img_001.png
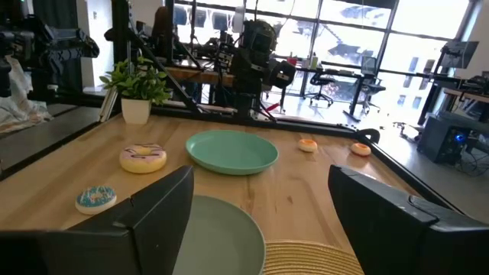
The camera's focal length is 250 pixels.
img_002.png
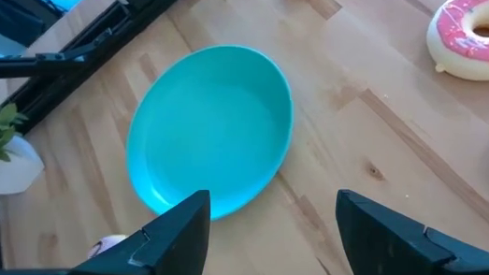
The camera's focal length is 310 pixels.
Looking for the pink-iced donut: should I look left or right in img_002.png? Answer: right
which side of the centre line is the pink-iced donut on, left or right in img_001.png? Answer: left
